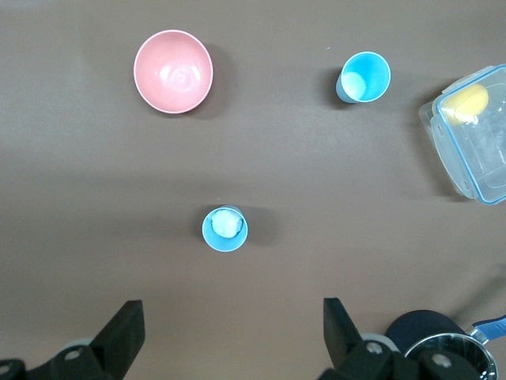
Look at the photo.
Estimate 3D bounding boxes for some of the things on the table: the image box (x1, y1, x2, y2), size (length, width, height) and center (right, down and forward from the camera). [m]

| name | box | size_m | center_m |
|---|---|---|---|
| blue cup | [336, 51, 391, 104] | [0.079, 0.075, 0.062] | [0.179, -0.187, 0.516] |
| pink bowl | [134, 30, 213, 114] | [0.131, 0.129, 0.043] | [-0.135, -0.203, 0.538] |
| blue cup | [202, 205, 248, 253] | [0.073, 0.072, 0.064] | [-0.050, 0.069, 0.561] |

